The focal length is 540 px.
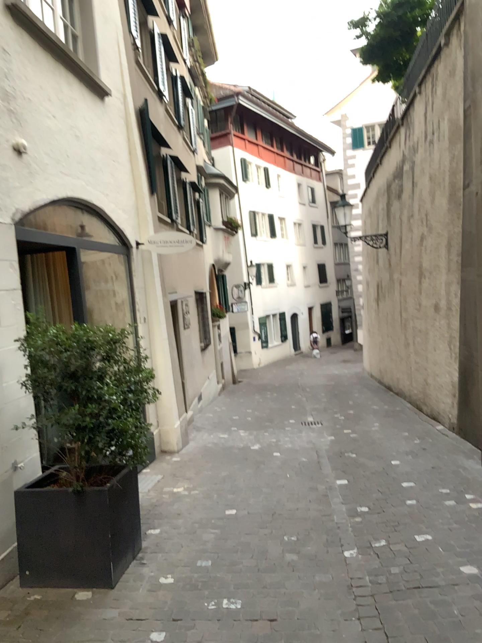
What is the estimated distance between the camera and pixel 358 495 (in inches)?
183

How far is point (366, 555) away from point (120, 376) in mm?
1971

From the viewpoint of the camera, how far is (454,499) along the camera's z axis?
14.1 ft

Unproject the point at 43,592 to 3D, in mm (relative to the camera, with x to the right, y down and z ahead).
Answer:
(-1197, 1640, 3236)

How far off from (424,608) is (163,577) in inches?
60.2

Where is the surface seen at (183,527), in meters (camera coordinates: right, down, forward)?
(-0.45, 1.58, 4.11)

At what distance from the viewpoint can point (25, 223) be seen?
402 centimetres

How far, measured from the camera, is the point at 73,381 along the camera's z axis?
11.0ft

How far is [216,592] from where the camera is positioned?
3113 mm

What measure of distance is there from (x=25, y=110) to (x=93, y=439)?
2.56 metres

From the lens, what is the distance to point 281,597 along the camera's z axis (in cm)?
302

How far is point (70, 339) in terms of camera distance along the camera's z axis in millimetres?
3260

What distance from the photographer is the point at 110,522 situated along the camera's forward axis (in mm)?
3398

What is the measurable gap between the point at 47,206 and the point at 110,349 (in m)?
1.53

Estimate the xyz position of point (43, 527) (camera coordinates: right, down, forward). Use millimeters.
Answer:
(-1224, 1276, 3309)

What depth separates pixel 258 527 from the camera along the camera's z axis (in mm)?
4062
